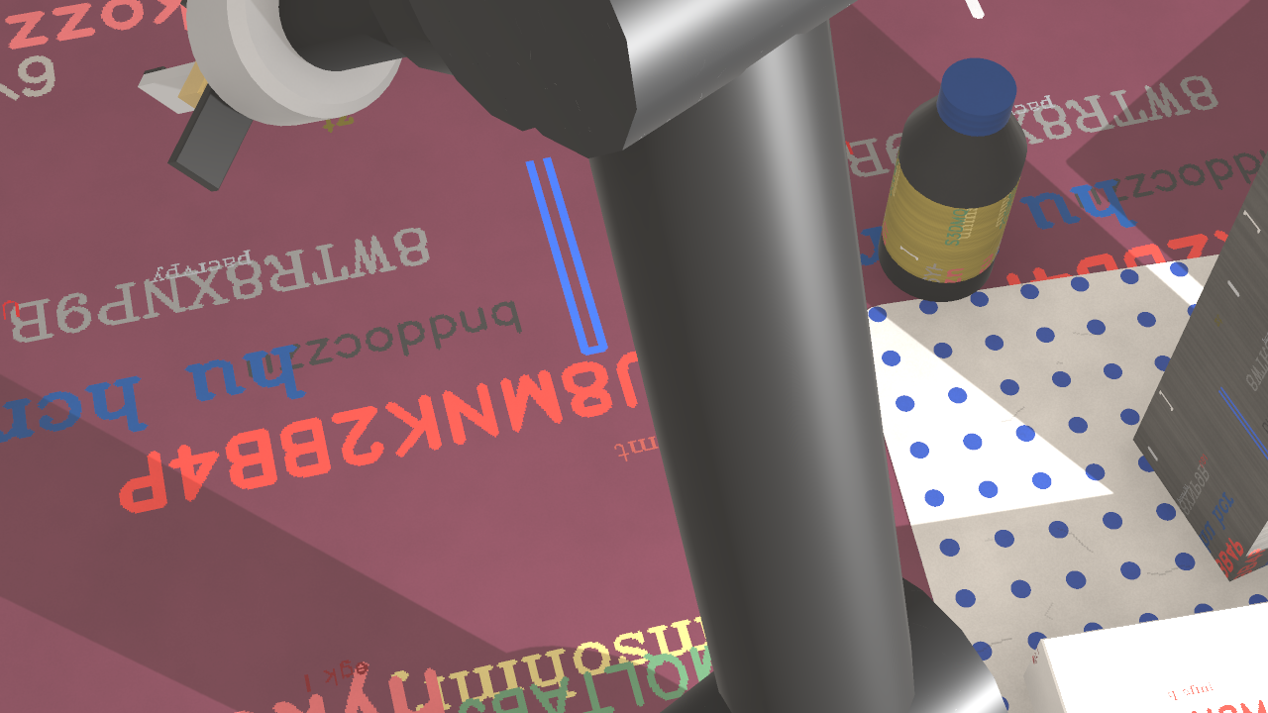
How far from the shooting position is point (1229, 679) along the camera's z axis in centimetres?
73.8

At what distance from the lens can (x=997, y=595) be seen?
79.5 centimetres

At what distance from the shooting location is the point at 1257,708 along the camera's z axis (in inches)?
28.82

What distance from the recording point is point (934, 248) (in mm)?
839

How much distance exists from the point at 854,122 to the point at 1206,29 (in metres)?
0.186

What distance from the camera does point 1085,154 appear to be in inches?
36.16

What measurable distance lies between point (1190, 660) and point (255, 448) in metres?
0.384

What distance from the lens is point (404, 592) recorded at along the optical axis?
2.592 ft

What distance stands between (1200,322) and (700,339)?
0.360 metres

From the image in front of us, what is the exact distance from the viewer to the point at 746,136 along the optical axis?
1.348ft

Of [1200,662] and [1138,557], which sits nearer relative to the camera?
[1200,662]

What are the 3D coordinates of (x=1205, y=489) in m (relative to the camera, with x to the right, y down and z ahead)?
(0.229, 0.053, 0.792)

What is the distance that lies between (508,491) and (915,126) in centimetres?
22.5

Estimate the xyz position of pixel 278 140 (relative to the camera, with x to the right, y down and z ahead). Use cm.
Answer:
(-16.4, -10.0, 91.3)

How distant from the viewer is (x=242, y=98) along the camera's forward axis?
2.215ft

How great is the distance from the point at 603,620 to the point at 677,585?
0.109 ft

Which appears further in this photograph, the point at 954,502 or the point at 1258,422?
the point at 954,502

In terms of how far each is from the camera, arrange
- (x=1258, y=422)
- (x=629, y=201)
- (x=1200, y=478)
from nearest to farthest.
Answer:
1. (x=629, y=201)
2. (x=1258, y=422)
3. (x=1200, y=478)

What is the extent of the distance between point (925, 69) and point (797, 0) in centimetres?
57.1

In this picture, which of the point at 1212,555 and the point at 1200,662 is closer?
the point at 1200,662

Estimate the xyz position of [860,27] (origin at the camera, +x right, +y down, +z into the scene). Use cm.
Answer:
(11.0, -16.0, 95.8)

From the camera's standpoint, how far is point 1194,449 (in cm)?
78.9

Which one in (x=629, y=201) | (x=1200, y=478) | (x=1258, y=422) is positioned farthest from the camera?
(x=1200, y=478)
